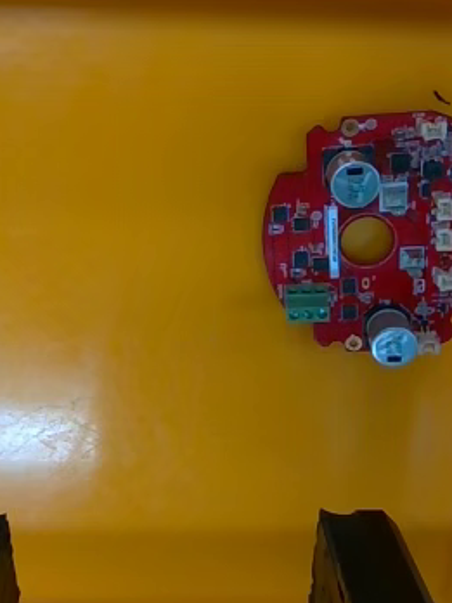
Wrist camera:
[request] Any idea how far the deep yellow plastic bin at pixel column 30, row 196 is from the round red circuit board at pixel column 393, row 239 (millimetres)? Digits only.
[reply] 131
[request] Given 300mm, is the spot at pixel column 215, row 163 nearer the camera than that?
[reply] Yep
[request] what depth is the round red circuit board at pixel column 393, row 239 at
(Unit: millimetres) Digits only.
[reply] 248
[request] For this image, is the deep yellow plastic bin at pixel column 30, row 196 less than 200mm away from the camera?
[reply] Nope
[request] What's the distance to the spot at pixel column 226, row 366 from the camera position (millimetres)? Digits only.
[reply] 276
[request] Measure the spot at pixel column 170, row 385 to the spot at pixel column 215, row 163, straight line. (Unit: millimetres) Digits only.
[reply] 93
